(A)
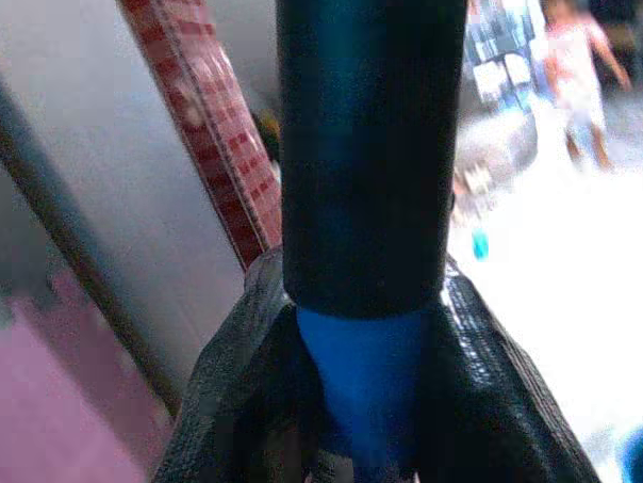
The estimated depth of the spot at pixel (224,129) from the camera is sixty-six centimetres.
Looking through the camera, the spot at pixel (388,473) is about seven centimetres away.
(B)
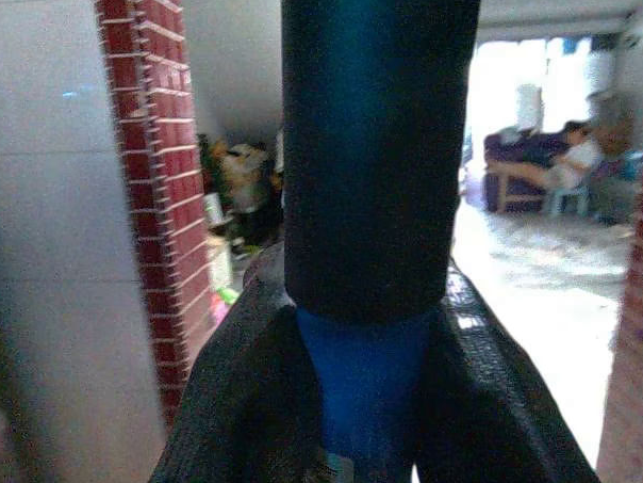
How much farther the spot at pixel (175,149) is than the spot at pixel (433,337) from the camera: sixty-three centimetres.
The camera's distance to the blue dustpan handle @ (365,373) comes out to six centimetres.
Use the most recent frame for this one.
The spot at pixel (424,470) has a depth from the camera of seven centimetres.
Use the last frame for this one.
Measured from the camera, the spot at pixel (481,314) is six centimetres away.
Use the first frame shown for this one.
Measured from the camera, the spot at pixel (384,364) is six centimetres away.
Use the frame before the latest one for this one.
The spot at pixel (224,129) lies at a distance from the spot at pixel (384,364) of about sixty-five centimetres.
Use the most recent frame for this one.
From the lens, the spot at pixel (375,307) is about six centimetres away.
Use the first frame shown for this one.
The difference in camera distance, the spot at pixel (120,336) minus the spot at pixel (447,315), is seventy-five centimetres.
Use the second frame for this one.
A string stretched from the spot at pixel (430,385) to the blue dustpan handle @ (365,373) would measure one centimetre.
